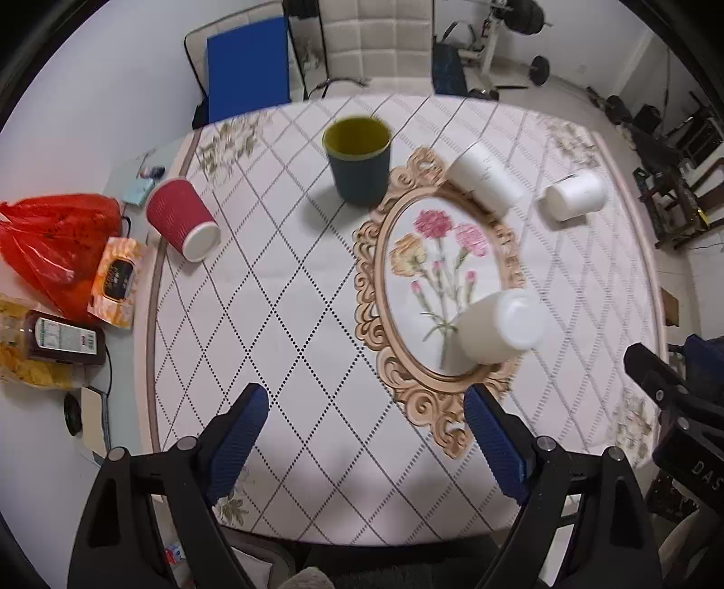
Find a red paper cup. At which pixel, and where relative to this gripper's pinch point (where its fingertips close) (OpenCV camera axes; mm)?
(181, 219), offset (-229, -145, 150)

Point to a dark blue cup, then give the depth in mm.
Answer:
(359, 161), 243 mm

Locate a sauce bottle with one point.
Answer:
(64, 340)

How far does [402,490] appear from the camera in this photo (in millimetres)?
260

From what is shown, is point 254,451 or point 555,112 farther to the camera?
point 555,112

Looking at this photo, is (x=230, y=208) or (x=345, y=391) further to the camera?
(x=230, y=208)

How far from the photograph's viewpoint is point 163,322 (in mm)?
323

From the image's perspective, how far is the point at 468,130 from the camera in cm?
36.0

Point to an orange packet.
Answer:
(116, 281)

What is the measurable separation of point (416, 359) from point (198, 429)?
291mm

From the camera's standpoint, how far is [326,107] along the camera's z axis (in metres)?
0.39

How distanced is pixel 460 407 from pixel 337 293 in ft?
0.62

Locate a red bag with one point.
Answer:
[54, 245]

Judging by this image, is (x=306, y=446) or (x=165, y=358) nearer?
(x=306, y=446)

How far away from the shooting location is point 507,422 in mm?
80

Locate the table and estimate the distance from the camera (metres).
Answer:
(294, 317), 0.313 metres

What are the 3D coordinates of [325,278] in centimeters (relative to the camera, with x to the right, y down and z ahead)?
(-4.5, -3.3, 32.0)

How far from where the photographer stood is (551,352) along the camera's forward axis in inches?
11.11

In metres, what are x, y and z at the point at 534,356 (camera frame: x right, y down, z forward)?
(0.203, 0.060, 0.284)

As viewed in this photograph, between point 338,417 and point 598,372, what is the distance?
34.9 centimetres

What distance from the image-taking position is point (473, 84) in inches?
50.32

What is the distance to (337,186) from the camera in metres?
0.31

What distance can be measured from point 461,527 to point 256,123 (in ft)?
2.26
